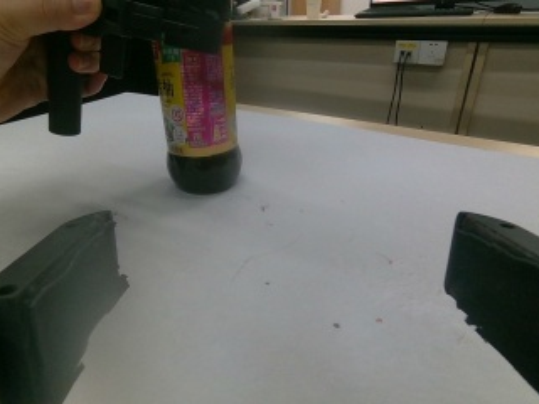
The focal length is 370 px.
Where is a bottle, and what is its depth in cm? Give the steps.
Location: (196, 73)
Endpoints: (163, 113), (235, 107)
Apparent span = sqrt((235 - 163)^2 + (113 - 107)^2) = 72 px
Physical span ≈ 5.7 cm
Depth = focal length * physical span / apparent span = 370 * 5.7 / 72 = 29.3 cm
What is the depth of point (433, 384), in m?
0.152
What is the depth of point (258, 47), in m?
1.660
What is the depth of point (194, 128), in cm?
28.6
